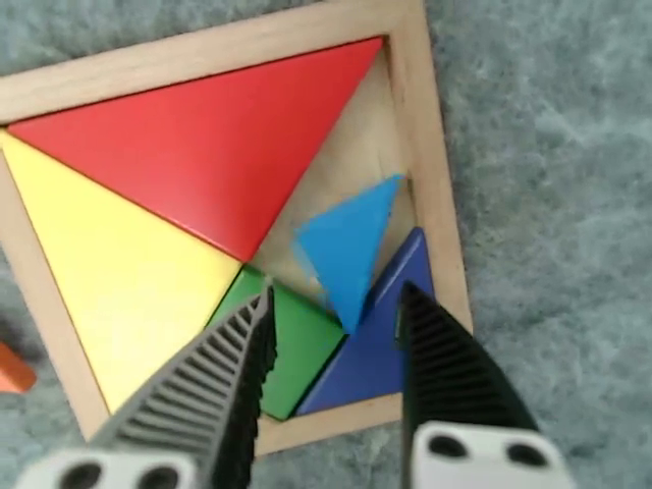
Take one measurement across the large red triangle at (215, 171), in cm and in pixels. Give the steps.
Real span: about 4.6 cm
Endpoints: (194, 81), (235, 257)
Span in the image = sqrt((235 - 194)^2 + (257 - 81)^2) = 181 px
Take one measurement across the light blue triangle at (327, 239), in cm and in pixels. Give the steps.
Real span: about 2.4 cm
Endpoints: (297, 230), (378, 255)
Span in the image = sqrt((378 - 297)^2 + (255 - 230)^2) = 85 px
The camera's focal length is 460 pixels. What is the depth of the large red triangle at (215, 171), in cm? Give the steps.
Depth = focal length * real span / span in the image = 460 * 4.6 / 181 = 11.7 cm
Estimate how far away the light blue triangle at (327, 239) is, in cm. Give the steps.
Depth = focal length * real span / span in the image = 460 * 2.4 / 85 = 13.0 cm
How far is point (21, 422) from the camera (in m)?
0.143
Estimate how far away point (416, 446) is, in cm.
7.4
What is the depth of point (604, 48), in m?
0.131
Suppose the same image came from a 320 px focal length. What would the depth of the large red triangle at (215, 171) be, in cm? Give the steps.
Depth = focal length * real span / span in the image = 320 * 4.6 / 181 = 8.1 cm
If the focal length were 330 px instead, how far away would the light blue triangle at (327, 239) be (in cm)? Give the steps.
Depth = focal length * real span / span in the image = 330 * 2.4 / 85 = 9.3 cm
